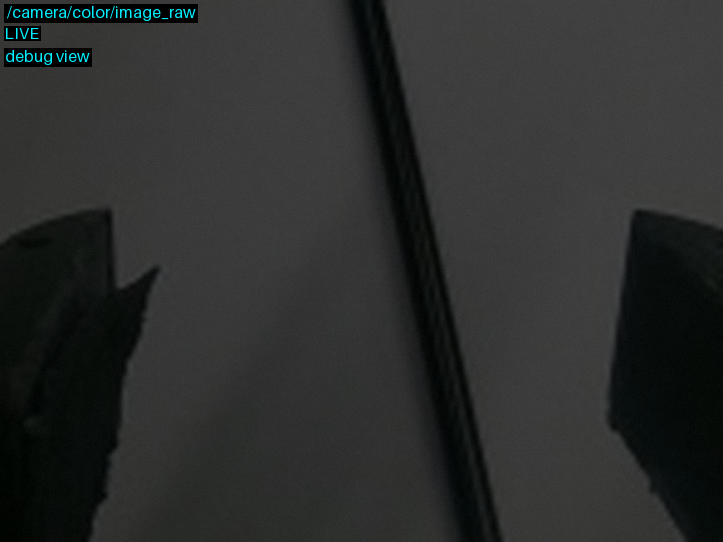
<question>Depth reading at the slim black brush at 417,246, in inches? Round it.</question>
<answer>7 inches</answer>
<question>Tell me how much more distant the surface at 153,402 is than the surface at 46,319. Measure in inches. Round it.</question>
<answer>3 inches</answer>
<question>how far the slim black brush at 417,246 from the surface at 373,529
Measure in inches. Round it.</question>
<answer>2 inches</answer>
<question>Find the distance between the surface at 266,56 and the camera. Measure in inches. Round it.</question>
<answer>7 inches</answer>
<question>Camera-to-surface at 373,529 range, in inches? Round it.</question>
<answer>6 inches</answer>
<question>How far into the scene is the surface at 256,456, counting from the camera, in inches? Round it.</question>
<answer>6 inches</answer>
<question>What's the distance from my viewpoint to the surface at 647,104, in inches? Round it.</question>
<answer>7 inches</answer>
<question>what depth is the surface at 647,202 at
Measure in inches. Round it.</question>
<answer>7 inches</answer>
